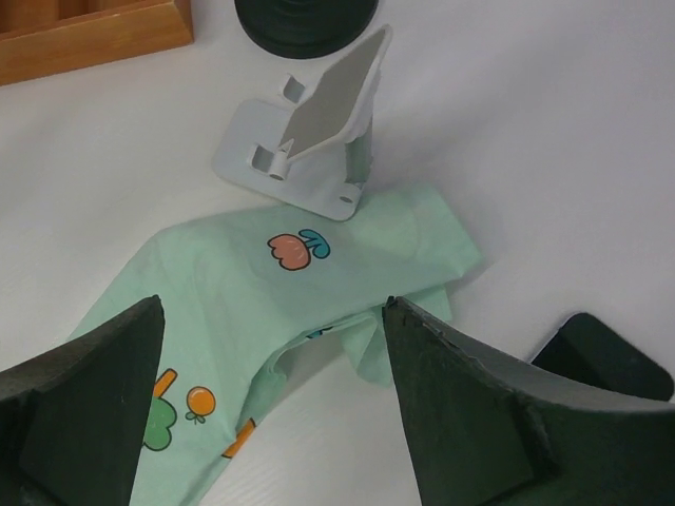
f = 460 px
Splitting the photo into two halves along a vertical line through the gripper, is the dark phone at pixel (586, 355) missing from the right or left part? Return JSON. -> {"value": "left"}
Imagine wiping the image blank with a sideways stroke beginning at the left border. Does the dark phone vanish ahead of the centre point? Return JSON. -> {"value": "no"}
